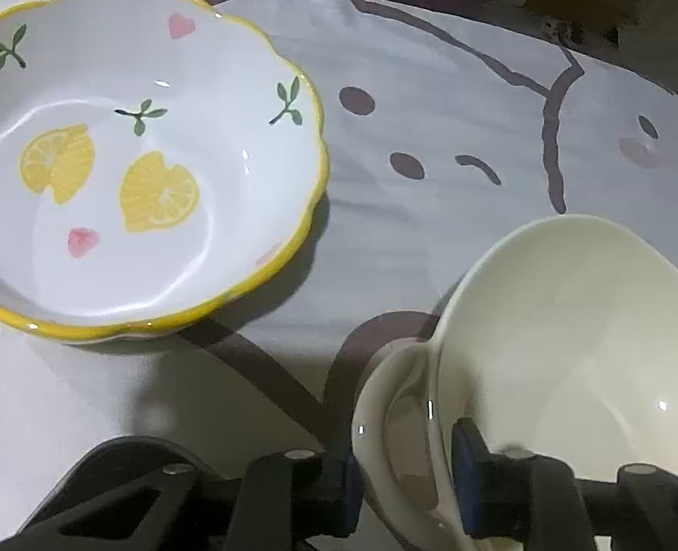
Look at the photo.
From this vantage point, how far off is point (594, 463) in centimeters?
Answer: 20.6 centimetres
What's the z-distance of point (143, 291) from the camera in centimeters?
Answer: 18.5 centimetres
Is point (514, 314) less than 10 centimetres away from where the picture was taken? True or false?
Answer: false
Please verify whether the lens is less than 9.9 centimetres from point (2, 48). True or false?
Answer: false
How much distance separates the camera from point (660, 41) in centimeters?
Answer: 226.8 centimetres
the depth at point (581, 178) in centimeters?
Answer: 31.8 centimetres
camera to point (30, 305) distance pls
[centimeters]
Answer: 16.6 centimetres
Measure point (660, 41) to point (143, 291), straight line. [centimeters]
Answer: 291.3 centimetres
